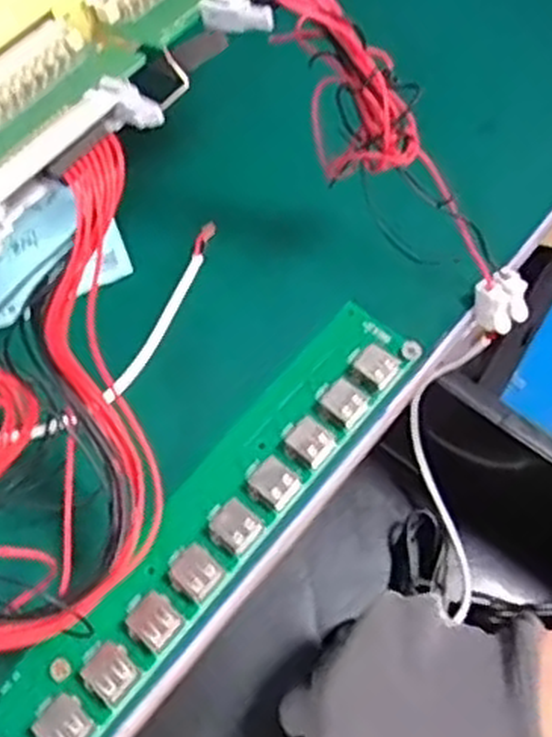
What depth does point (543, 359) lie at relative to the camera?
125.1 centimetres

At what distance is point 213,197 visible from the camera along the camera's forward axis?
1.239 ft

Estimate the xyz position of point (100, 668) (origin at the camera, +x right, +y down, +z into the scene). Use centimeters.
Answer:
(-5.6, 9.3, 27.8)

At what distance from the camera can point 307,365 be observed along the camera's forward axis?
0.334 m

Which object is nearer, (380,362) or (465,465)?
(380,362)

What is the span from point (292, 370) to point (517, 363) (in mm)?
991

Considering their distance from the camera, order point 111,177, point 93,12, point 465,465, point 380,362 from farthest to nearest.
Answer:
point 465,465, point 380,362, point 93,12, point 111,177

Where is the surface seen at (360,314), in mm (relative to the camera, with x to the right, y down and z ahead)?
(34, -23, 344)

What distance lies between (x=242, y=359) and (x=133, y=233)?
3.09 inches

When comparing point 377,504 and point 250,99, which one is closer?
point 250,99

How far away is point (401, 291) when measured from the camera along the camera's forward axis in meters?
0.341

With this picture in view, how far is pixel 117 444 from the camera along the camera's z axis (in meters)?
0.270

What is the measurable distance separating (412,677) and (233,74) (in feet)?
0.945

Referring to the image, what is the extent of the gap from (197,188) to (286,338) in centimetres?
9.0

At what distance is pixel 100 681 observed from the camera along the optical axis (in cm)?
27.6

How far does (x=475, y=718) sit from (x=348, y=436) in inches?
4.79

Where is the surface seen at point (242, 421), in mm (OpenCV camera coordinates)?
(-13, 19, 322)

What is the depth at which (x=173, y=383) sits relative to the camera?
1.082ft

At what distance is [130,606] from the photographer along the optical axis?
0.290 meters

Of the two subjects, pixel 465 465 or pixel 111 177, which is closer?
pixel 111 177

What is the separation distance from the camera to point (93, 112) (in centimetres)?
23.9

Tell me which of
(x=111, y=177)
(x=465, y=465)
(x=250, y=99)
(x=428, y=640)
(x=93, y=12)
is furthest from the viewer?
(x=465, y=465)

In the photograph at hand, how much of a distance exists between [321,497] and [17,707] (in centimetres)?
12.0
